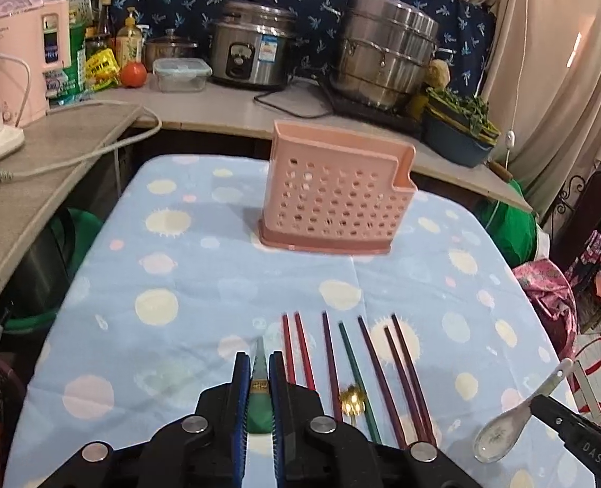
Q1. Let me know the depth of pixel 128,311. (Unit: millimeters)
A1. 286 mm

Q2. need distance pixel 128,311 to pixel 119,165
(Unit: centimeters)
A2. 50.3 cm

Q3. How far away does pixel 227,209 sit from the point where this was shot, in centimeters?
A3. 45.4 cm

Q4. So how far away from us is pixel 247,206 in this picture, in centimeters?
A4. 46.7 cm

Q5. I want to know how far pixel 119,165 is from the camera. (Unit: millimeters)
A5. 649 mm

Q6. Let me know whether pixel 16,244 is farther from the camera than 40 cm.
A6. No

